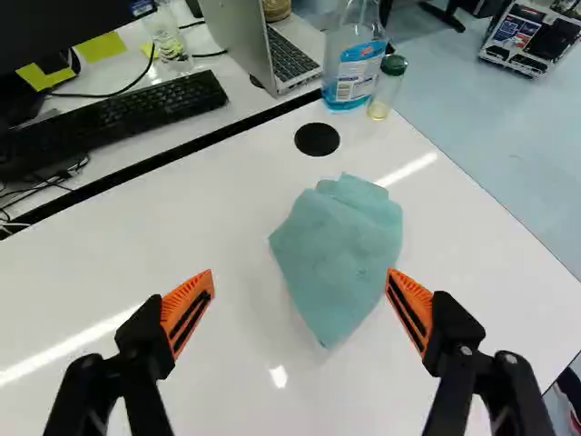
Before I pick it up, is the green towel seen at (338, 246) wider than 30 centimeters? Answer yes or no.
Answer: no
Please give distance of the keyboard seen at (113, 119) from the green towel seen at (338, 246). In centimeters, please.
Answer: 48.2 centimeters
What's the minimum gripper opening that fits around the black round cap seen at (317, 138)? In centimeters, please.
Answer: 9.0 centimeters
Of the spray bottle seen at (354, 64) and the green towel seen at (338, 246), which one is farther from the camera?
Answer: the spray bottle
